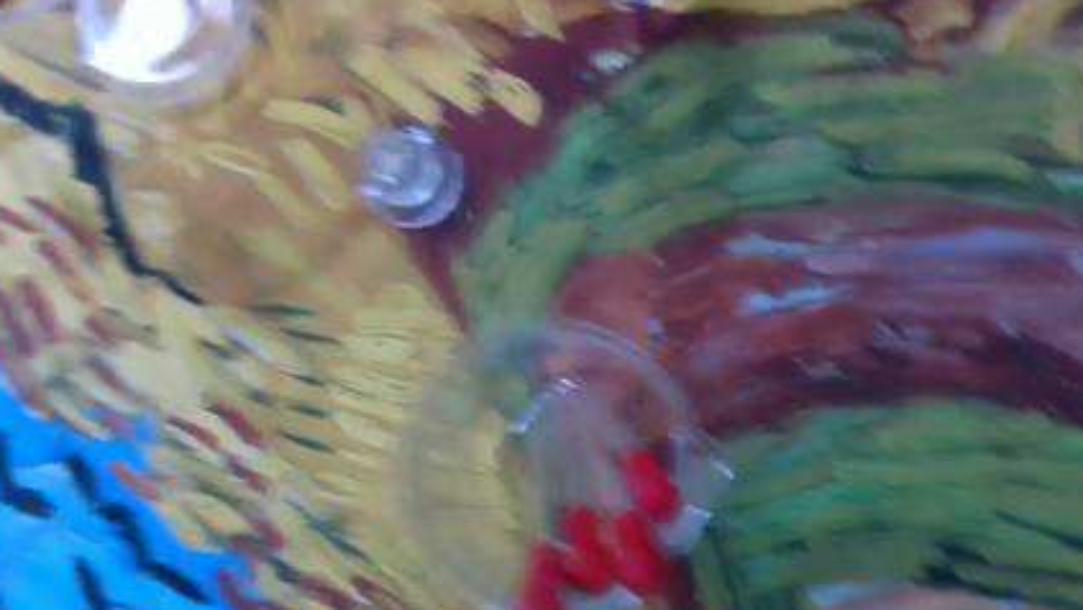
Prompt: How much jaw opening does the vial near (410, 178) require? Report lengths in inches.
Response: 1.6 in.

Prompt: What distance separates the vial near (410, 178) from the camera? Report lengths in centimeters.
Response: 43.3 cm.

